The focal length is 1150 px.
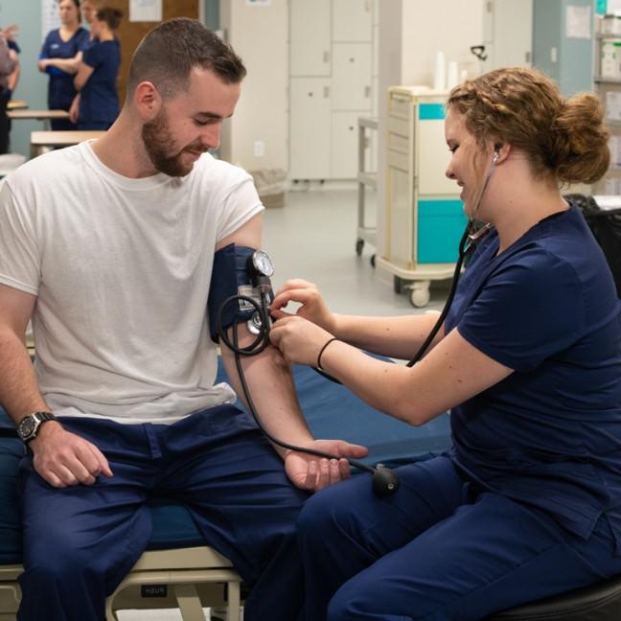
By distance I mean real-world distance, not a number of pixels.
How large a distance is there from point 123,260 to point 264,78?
7.39 meters

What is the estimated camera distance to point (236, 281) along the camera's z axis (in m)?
2.05

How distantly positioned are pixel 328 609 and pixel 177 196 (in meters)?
0.80

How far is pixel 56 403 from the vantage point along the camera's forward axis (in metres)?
2.01

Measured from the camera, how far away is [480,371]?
1624 mm

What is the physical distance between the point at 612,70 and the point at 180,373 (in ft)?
17.7

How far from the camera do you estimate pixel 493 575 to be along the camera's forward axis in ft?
5.24

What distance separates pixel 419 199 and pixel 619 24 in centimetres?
235

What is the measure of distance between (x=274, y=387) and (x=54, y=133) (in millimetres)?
5142

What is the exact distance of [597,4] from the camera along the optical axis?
7.24 m

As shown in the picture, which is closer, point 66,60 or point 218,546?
point 218,546

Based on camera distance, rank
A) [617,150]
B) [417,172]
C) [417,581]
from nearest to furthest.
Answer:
[417,581], [417,172], [617,150]

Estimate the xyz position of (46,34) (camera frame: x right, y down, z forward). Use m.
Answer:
(-2.35, -2.46, 10.21)

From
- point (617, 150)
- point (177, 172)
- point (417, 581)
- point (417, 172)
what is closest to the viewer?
point (417, 581)

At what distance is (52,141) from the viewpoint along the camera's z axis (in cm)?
630

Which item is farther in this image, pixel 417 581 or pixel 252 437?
pixel 252 437

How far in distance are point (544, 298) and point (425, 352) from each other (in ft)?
1.40

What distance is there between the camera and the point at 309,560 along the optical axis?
1745 mm

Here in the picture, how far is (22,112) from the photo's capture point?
28.2 ft

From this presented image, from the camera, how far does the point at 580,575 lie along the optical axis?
5.32 ft

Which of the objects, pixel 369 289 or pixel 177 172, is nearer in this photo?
pixel 177 172

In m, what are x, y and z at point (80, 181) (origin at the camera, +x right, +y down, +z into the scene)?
(-0.40, -0.23, 2.01)

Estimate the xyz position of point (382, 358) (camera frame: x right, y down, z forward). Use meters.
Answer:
(0.17, 0.12, 2.73)
